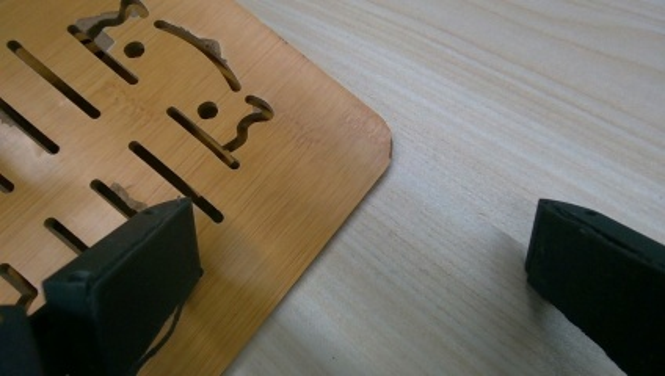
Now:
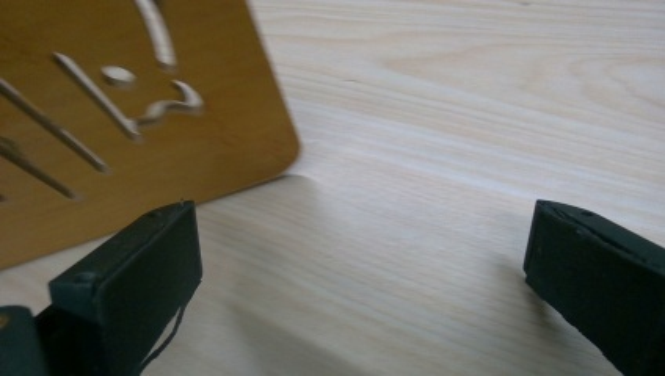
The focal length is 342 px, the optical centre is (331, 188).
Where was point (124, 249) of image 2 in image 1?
on the gripper
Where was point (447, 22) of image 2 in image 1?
out of view
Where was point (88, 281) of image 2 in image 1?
on the gripper
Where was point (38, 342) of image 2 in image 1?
on the gripper
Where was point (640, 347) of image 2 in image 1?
on the gripper
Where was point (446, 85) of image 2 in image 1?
out of view
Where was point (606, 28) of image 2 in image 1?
out of view
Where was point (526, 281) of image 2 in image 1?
on the gripper
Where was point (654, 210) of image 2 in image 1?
out of view
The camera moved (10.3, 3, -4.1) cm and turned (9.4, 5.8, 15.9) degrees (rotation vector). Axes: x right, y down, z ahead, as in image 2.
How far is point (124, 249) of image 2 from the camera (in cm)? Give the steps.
Match in image 1: it moves with the camera, so can't triangulate
Depth ≈ 5.9 cm
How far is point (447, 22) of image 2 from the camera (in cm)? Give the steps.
Match in image 1: out of view, so can't triangulate
Depth ≈ 16.5 cm
